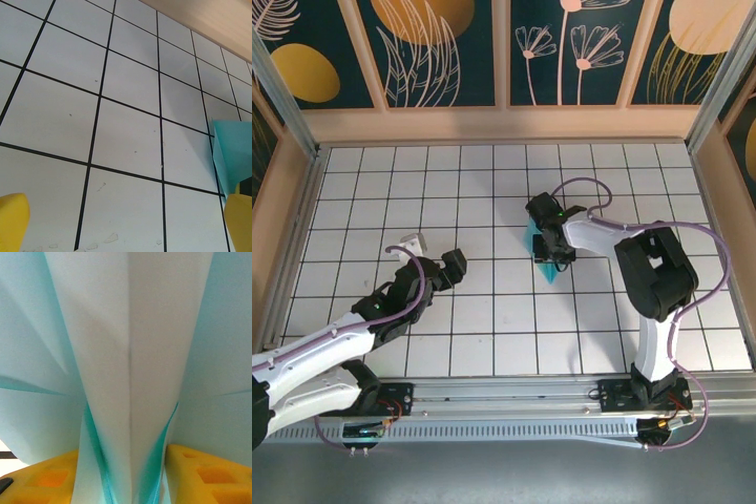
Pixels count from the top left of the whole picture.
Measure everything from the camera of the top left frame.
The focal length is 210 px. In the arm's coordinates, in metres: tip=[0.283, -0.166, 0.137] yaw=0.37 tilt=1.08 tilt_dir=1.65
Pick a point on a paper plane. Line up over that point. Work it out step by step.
Paper plane: at (238, 151)
Where the gripper would land: (59, 230)
Error right in the picture: about 0.256 m
Error up in the picture: about 0.123 m
Picture right, in the arm's axes = (cos(yaw), sin(yaw)) = (cos(0.37), sin(0.37)) = (0.932, 0.362)
Picture up, in the arm's axes = (-sin(yaw), cos(yaw)) = (-0.362, 0.932)
Move = error right * picture right + error up * picture up = 0.256 * (0.932, 0.362) + 0.123 * (-0.362, 0.932) = (0.194, 0.207) m
Target = tip + move = (0.283, -0.166) + (0.194, 0.207) = (0.477, 0.041) m
Length of the move = sqrt(0.194^2 + 0.207^2) = 0.284 m
Lined up already (within 0.02 m)? 0.284 >= 0.02, so no
